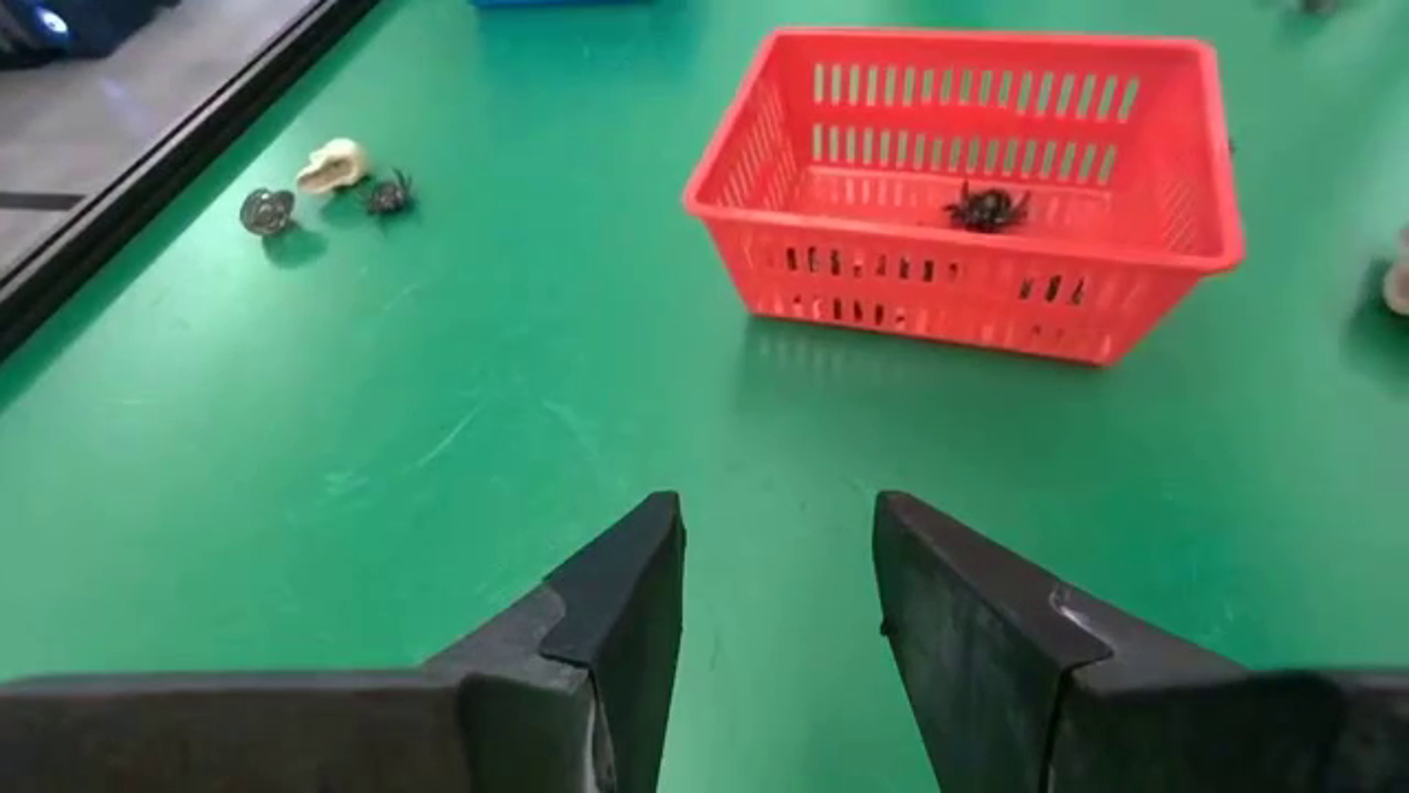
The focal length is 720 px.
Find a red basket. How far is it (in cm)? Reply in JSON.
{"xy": [965, 192], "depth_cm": 28.0}
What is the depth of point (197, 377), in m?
0.273
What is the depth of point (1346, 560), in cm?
17.8
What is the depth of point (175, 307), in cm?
30.4
